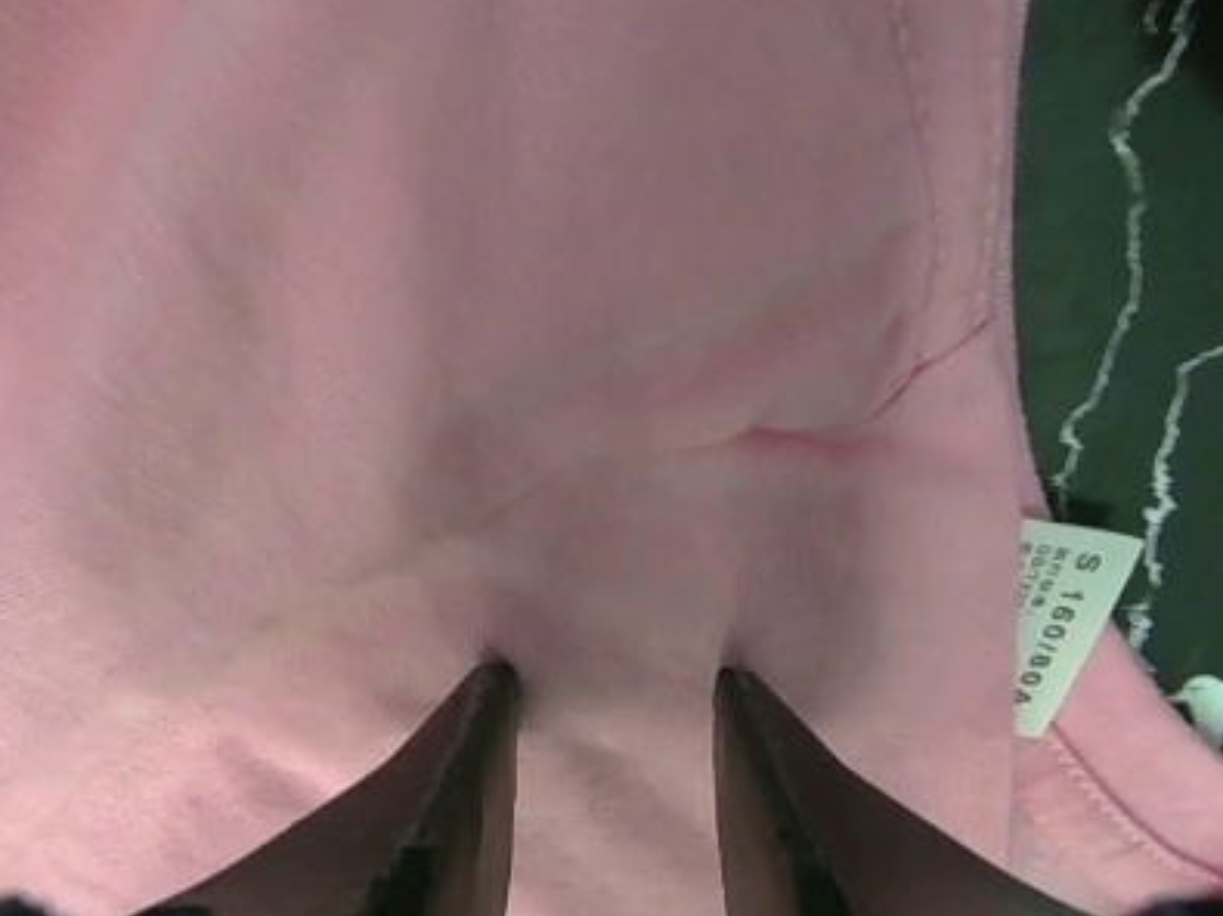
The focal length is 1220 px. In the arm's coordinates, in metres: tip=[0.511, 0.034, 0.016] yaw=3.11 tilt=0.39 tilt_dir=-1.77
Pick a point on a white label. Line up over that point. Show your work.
White label: at (1079, 570)
Where the gripper would land: (611, 694)
Error right in the image ≈ 0.058 m
Error up in the image ≈ 0.015 m
Image right, in the arm's axes = (cos(yaw), sin(yaw)) = (cos(3.11), sin(3.11)) = (-1.000, 0.032)
Image up, in the arm's axes = (-sin(yaw), cos(yaw)) = (-0.032, -1.000)
Move = error right × image right + error up × image up = 0.058 × (-1.000, 0.032) + 0.015 × (-0.032, -1.000) = (-0.058, -0.013) m
Target = tip + move = (0.511, 0.034) + (-0.058, -0.013) = (0.453, 0.021) m
Length of the move = √((-0.058)² + (-0.013)²) = 0.059 m
Lined up already (within 0.02 m)? 0.059 ≥ 0.02, so no
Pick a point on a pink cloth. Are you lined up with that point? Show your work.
Pink cloth: at (335, 236)
Where the gripper would land: (611, 694)
Error right in the image ≈ -0.026 m
Error up in the image ≈ 0.058 m
Image right, in the arm's axes = (cos(yaw), sin(yaw)) = (cos(3.11), sin(3.11)) = (-1.000, 0.032)
Image up, in the arm's axes = (-sin(yaw), cos(yaw)) = (-0.032, -1.000)
Move = error right × image right + error up × image up = -0.026 × (-1.000, 0.032) + 0.058 × (-0.032, -1.000) = (0.024, -0.059) m
Target = tip + move = (0.511, 0.034) + (0.024, -0.059) = (0.535, -0.025) m
Length of the move = √(0.024² + (-0.059)²) = 0.064 m
Lined up (within 0.02 m)? 0.064 ≥ 0.02, so no
